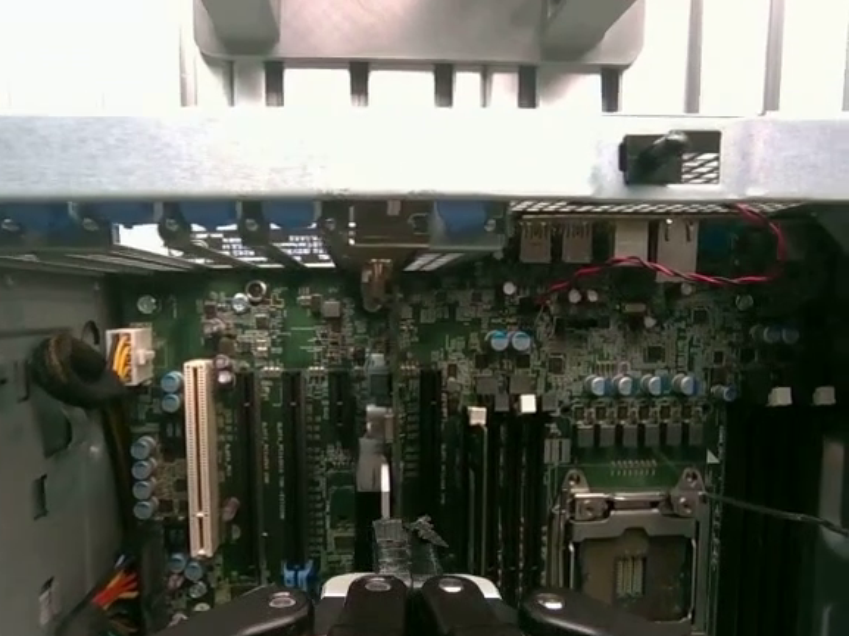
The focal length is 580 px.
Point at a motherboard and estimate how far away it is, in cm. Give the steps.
Location: (527, 396)
Opposite edges: (131, 428), (721, 428)
Span in pixels = 721 - 131 = 590 px
Physical span ≈ 27.2 cm
Depth = focal length · physical span / span in pixels = 580 · 27.2 / 590 = 26.7 cm
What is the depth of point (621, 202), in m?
0.112
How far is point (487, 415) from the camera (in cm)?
25.2
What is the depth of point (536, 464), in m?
0.265
